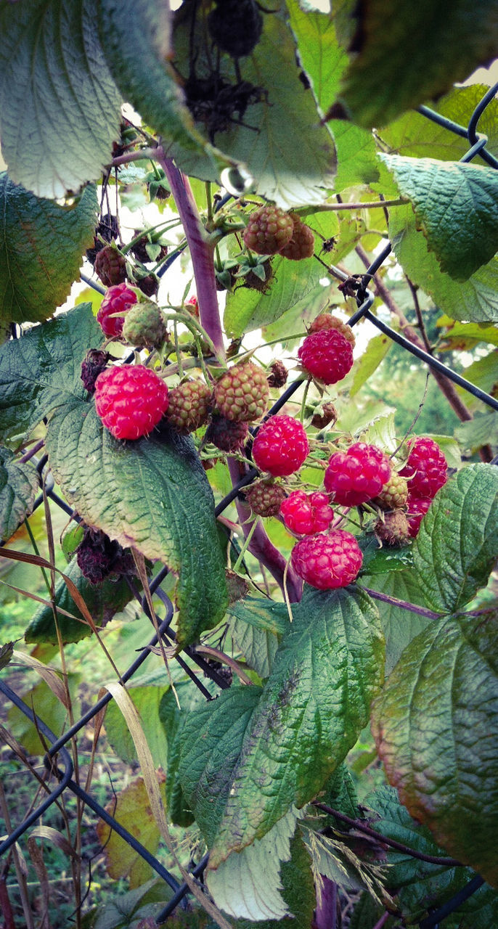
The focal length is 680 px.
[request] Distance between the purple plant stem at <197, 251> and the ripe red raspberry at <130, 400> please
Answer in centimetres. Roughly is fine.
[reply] 5cm
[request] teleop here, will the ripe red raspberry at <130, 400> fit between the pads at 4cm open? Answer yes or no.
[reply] Yes
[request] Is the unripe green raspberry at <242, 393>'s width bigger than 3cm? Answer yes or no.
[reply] No
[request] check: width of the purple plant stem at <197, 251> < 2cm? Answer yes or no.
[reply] Yes
